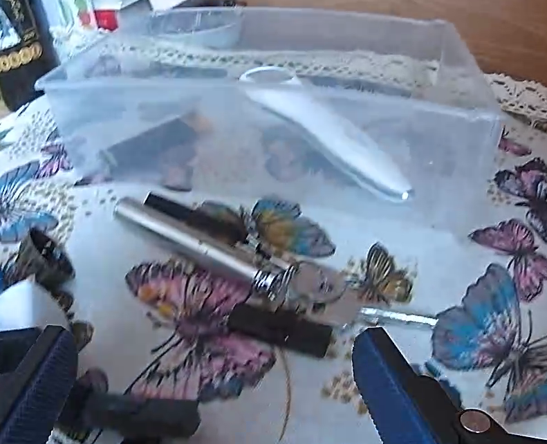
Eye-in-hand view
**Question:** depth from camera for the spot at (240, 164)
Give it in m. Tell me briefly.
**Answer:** Roughly 0.233 m.

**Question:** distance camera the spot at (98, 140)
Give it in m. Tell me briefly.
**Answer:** The camera is 0.242 m from the spot at (98, 140).

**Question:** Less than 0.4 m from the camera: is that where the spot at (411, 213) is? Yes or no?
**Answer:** Yes

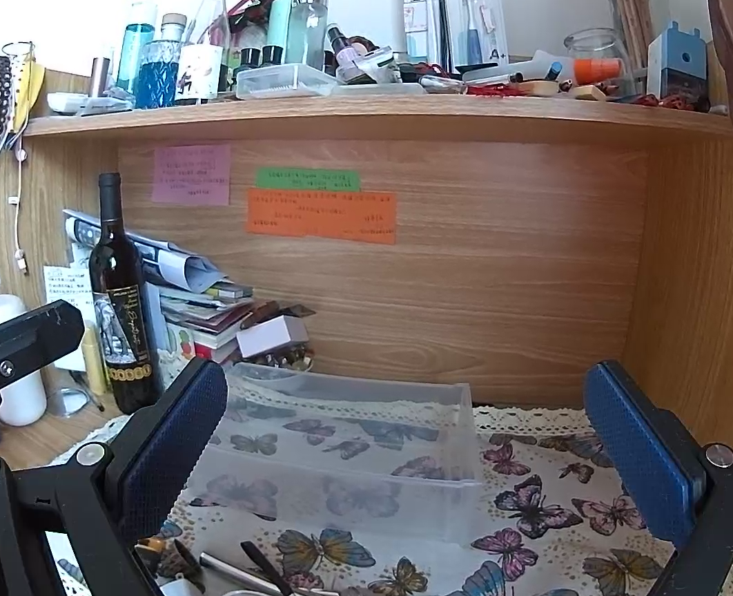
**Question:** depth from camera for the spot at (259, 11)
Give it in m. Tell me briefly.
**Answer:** Roughly 0.434 m.

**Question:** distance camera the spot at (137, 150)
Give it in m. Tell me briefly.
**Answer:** The camera is 0.584 m from the spot at (137, 150).

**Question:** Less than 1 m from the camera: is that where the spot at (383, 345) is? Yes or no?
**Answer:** Yes

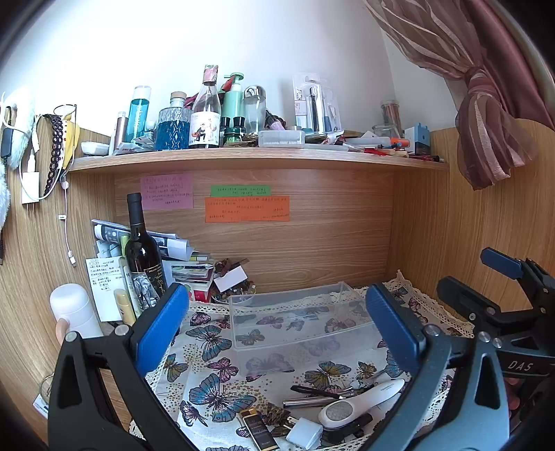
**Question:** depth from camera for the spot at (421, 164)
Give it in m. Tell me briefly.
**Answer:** Roughly 0.330 m.

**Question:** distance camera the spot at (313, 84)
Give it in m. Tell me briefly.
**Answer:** The camera is 0.436 m from the spot at (313, 84).

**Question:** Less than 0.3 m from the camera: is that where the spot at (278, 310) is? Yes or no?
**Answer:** No

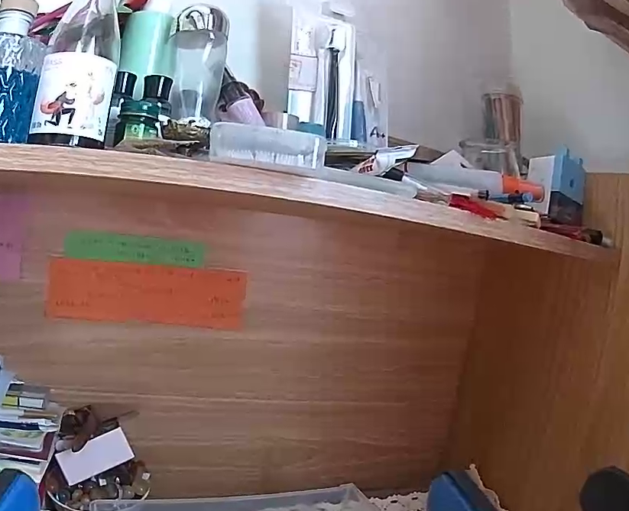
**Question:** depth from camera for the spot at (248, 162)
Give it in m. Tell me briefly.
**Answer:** Roughly 0.256 m.

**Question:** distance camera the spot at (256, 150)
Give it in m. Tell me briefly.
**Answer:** The camera is 0.252 m from the spot at (256, 150).

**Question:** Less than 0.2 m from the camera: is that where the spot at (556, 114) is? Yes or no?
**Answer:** No

